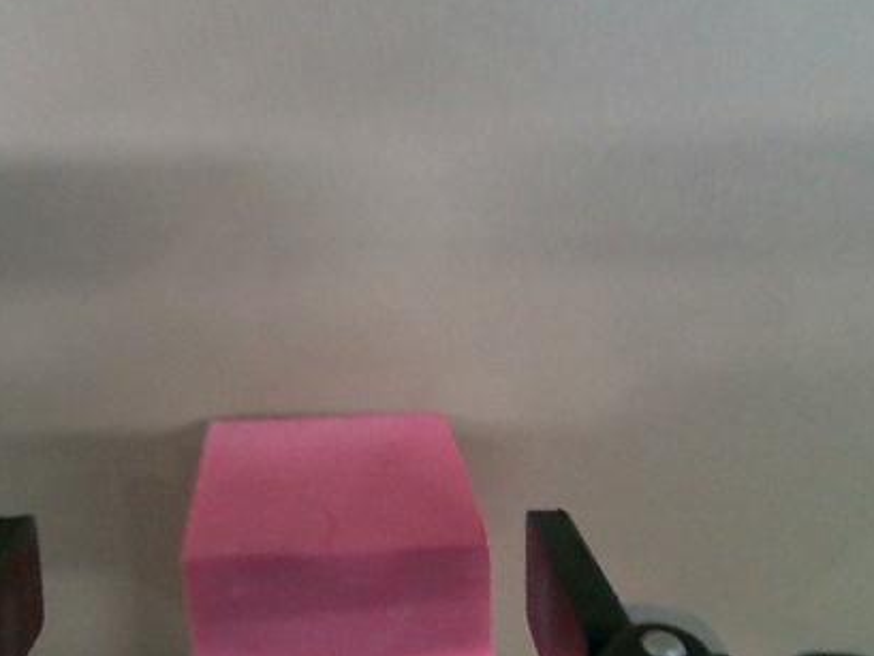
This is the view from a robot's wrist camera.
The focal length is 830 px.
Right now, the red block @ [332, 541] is 16 mm from the gripper tips.
